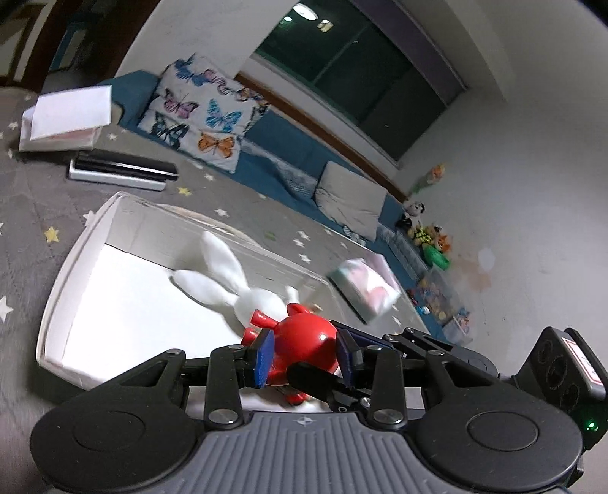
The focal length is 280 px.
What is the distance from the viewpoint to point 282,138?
1.808 meters

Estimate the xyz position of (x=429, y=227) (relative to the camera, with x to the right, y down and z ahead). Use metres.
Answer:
(1.152, -0.368, 2.437)

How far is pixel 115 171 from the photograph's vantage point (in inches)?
12.17

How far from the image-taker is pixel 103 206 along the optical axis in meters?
0.198

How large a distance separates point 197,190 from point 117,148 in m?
0.176

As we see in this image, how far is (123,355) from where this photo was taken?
19.3cm

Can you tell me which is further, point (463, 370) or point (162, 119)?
point (162, 119)

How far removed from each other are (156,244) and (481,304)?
7.461ft

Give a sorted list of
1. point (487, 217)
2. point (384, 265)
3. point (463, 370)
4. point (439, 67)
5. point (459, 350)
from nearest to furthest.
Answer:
point (463, 370)
point (459, 350)
point (384, 265)
point (487, 217)
point (439, 67)

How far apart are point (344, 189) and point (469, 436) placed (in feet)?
7.003

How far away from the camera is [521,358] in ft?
4.980

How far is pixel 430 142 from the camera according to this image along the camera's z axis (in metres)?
2.764

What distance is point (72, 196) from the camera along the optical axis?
0.253 m

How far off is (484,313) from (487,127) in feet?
6.199

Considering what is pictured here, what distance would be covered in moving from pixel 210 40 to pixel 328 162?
49.93 inches

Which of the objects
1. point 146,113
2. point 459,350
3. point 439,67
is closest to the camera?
point 459,350

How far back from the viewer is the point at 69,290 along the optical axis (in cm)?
14.6

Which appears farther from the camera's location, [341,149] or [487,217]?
[341,149]

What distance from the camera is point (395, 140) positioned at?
289.9 cm

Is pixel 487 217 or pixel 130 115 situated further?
pixel 487 217

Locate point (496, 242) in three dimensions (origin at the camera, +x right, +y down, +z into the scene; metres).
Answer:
(1.566, -0.206, 1.932)

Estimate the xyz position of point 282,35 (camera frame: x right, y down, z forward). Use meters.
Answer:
(-0.214, -2.051, 1.868)

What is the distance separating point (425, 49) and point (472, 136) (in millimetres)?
1075
